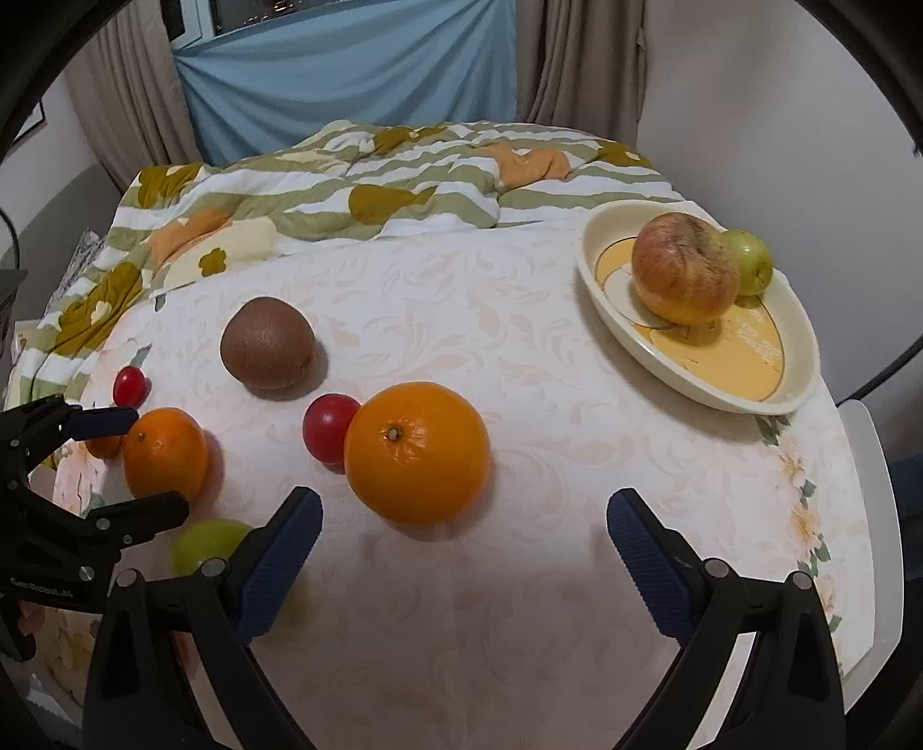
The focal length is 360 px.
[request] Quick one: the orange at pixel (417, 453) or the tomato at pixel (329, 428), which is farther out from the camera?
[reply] The tomato is the more distant one.
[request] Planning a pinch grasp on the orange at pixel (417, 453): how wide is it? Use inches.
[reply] Around 2.2 in across.
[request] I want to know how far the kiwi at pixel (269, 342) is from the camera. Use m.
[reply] The kiwi at pixel (269, 342) sits about 0.166 m away.
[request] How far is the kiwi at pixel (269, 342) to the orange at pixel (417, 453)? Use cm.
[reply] I get 10.9 cm.
